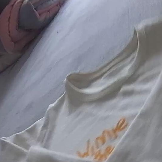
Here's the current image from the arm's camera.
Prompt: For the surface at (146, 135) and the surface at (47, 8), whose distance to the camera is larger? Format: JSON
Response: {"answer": "surface at (47, 8)"}

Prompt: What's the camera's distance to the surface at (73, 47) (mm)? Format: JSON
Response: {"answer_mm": 573}

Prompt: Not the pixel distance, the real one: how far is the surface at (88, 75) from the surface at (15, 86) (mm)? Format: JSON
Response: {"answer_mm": 546}

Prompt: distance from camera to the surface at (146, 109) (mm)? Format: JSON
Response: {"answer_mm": 222}

